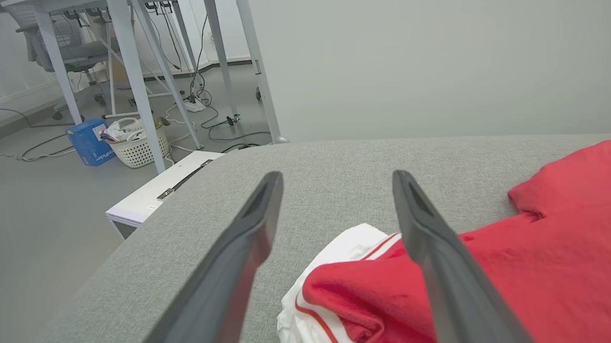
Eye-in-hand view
Question: Which is nearer to the camera, would you say: the blue box at <91, 141> or the point at <451, 42>?
Answer: point at <451, 42>

Question: Distance from the point at <268, 269> to the point at <451, 42> (inches)? Round it. Leave out the unit.
Answer: 21

Question: is the basket at <132, 147> closer than 70 in to the camera
Answer: Yes

Question: How far into the scene is the point at <48, 4>, counting from the camera (inches)? Round it. Leave out the unit.
Answer: 45

Question: The point at <524, 137> or the point at <283, 70>, farther from camera?
Answer: point at <283, 70>

Question: the depth at the point at <241, 76> (inches)? Round it. Leave out the unit.
Answer: 106

Question: Say the depth of the point at <465, 111>. Measure in inches. Round it. Leave out the unit.
Answer: 23

Question: how far apart the blue box at <91, 141> and the basket at <132, 147>
Measure in inches. Round it. Leave out the unit.
Answer: 12

